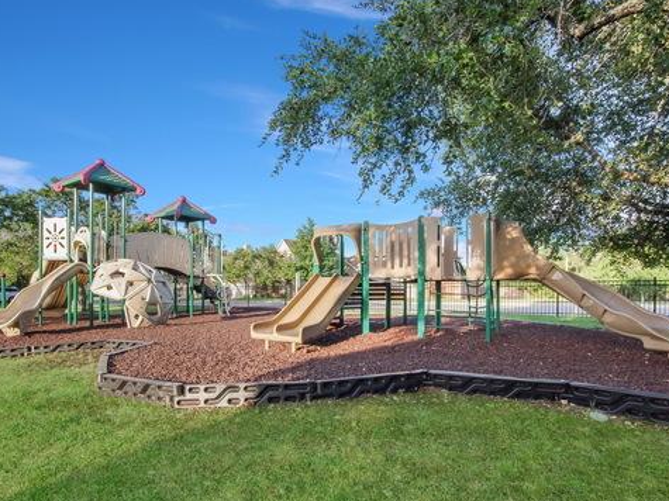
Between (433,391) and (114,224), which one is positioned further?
(114,224)

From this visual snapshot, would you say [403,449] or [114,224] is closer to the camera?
[403,449]

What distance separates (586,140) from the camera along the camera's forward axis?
28.5 ft

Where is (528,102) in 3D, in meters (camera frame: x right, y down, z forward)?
(2.58, -1.98, 6.71)

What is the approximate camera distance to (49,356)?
9069mm

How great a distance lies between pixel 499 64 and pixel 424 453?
445 centimetres

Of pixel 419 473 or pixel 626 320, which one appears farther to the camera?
pixel 626 320

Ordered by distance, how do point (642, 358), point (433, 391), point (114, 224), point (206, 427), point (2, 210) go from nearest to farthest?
1. point (206, 427)
2. point (433, 391)
3. point (642, 358)
4. point (2, 210)
5. point (114, 224)

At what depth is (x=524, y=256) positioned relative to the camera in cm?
851

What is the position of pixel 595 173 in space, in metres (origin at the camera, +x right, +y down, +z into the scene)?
(4.86, -1.44, 9.52)

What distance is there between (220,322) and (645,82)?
11432mm

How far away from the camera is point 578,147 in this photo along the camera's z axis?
8824mm

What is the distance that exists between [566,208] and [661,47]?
15.7ft

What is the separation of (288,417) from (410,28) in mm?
4881

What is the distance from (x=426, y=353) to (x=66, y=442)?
197 inches

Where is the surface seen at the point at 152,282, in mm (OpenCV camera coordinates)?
(-4803, 838, 12735)

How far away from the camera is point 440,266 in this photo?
9.08m

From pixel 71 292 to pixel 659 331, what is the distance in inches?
548

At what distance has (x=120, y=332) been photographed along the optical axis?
38.6ft

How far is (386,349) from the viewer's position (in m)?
8.09

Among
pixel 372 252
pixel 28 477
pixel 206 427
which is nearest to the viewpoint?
pixel 28 477

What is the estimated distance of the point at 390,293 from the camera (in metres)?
10.7

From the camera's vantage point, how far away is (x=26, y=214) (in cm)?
1909
